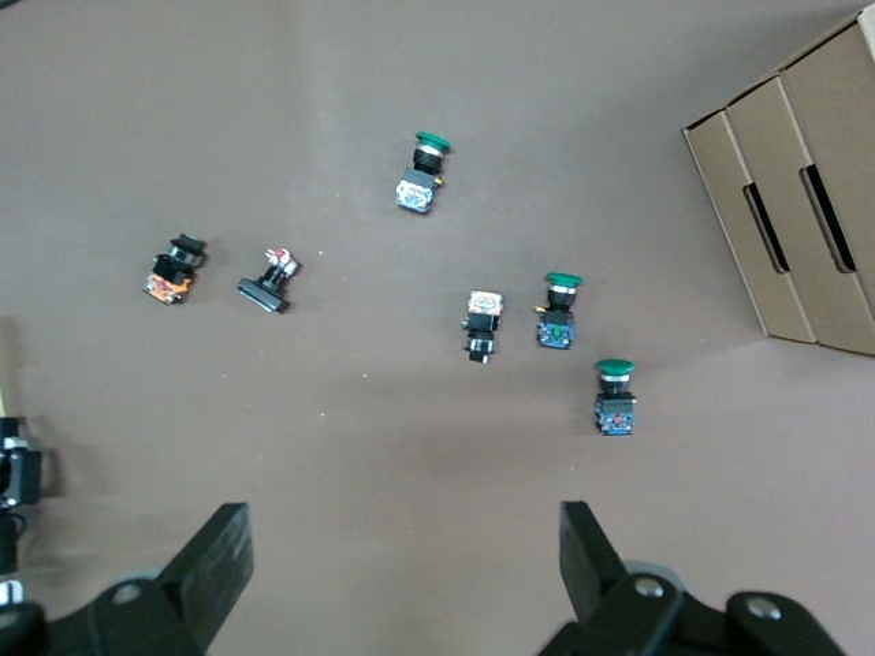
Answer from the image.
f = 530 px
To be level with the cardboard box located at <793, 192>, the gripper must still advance 272 millimeters.
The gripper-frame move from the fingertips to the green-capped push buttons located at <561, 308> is 141 millimeters to the right, 37 millimeters up and 398 millimeters forward.
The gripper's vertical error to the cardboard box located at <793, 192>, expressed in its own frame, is 140 millimeters up.
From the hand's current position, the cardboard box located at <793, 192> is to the right.
